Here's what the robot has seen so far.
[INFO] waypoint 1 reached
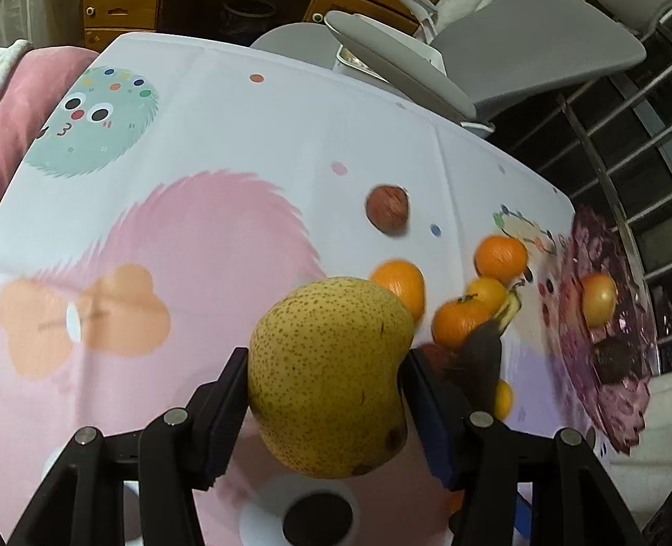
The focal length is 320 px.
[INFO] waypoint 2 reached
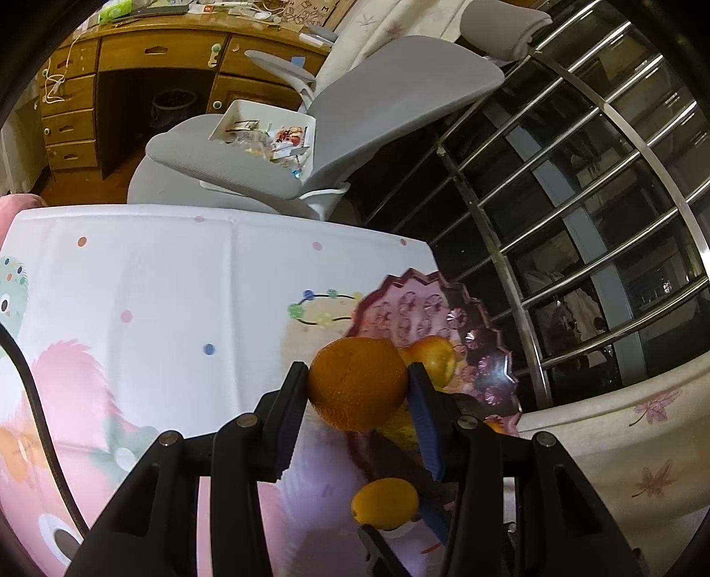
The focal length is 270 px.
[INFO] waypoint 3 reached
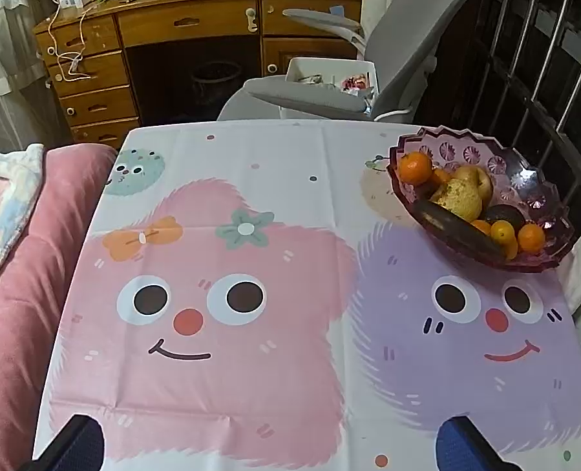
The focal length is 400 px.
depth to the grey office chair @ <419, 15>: 71.7 centimetres
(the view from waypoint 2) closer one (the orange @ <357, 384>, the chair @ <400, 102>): the orange
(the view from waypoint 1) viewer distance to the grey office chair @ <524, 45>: 39.9 centimetres
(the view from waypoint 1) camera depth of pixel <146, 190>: 16.5 centimetres
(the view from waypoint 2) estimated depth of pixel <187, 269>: 23.7 centimetres
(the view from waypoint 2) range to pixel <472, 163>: 53.2 centimetres
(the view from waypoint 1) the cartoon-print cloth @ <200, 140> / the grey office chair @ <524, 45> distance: 58.1 centimetres
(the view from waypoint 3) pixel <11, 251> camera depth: 65.1 centimetres
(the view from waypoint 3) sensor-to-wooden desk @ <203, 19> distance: 119.4 centimetres
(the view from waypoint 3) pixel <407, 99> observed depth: 82.6 centimetres
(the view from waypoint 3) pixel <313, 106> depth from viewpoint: 71.7 centimetres
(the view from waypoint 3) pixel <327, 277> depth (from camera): 46.5 centimetres
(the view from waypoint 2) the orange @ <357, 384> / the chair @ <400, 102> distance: 43.3 centimetres
